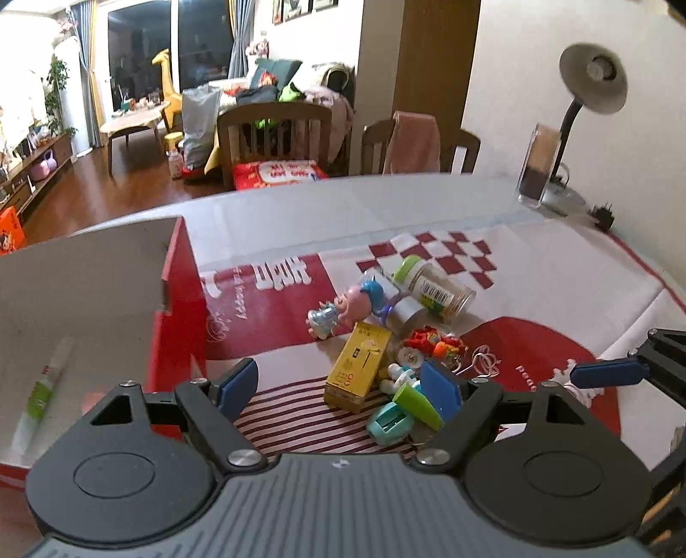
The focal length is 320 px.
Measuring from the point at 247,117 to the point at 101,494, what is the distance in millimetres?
1265

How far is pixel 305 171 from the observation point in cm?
106.3

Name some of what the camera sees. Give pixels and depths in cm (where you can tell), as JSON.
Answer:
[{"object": "pig figurine", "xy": [343, 307], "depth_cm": 27.7}, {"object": "white-and-green tube", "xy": [40, 392]}]

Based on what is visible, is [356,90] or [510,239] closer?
[510,239]

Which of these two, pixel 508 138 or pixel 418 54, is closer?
pixel 508 138

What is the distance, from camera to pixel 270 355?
27.7cm

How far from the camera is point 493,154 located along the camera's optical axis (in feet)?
3.300

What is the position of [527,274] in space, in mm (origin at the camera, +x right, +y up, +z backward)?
(260, 18, -392)

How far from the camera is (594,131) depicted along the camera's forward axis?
57.5 cm

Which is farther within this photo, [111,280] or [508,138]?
[508,138]

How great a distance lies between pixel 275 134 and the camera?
1608 mm

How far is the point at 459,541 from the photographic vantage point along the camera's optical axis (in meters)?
0.035

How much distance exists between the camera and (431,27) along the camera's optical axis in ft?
5.302

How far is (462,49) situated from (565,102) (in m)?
1.719

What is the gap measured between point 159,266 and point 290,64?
111.99 inches

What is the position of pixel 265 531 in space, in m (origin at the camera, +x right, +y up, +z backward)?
(-0.011, -0.038, -0.038)

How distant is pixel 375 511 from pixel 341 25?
247.7 centimetres

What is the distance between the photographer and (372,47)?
161.5cm
